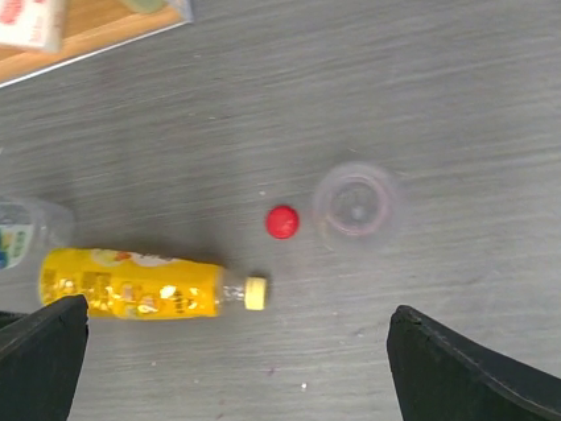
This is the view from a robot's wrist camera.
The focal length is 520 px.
- For the gripper to distance itself from the bottle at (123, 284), does it need to move left or right?
= right
- Picture the gripper moving 480 mm forward the way it points: would its fingertips end up past the bottle? True or false?
= true
